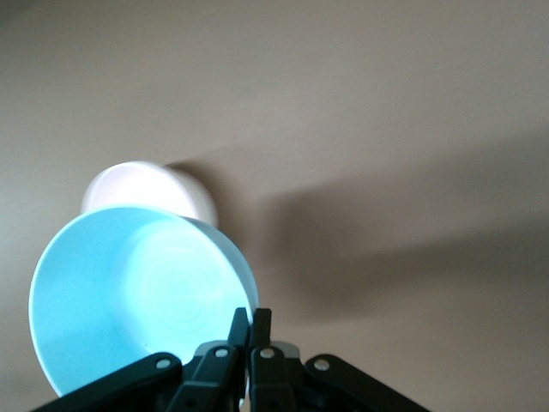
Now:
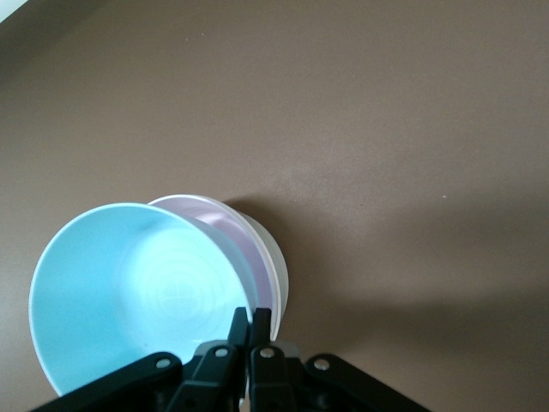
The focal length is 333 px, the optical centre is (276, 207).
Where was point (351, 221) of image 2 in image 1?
[255, 183]
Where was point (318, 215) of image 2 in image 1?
[234, 178]
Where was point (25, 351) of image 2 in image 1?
[18, 274]
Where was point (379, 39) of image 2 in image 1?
[277, 51]
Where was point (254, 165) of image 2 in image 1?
[189, 138]
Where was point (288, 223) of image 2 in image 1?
[213, 183]
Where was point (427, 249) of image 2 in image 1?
[302, 204]
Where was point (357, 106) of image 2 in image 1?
[260, 101]
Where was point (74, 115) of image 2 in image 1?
[41, 84]
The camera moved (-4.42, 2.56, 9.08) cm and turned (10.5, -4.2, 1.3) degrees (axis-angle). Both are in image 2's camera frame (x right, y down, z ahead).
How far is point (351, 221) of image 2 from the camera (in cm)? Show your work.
Match in image 1: (255, 183)
Lens distortion: small
Without the rotation = (255, 183) rotated by (-10.5, 4.2, -1.3) degrees = (280, 244)
Shift in x = 280 - 351 = -71 px
Pixels from centre = 280 - 276 = 4 px
Depth = (focal length * move right - pixels from centre * move ahead) / shift = (333 * (-4.42) - 4 * 9.08) / (-71) = (-1471.86 - 36.32) / (-71) = -1508.18 / (-71) = 21.2 cm
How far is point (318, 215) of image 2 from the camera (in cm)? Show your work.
Match in image 1: (234, 178)
Lens distortion: small
Without the rotation = (234, 178) rotated by (-10.5, 4.2, -1.3) degrees = (259, 240)
Shift in x = 259 - 318 = -59 px
Pixels from centre = 259 - 276 = -17 px
Depth = (focal length * move right - pixels from centre * move ahead) / shift = (333 * (-4.42) - (-17) * 9.08) / (-59) = (-1471.86 - (-154.36)) / (-59) = -1317.5 / (-59) = 22.3 cm
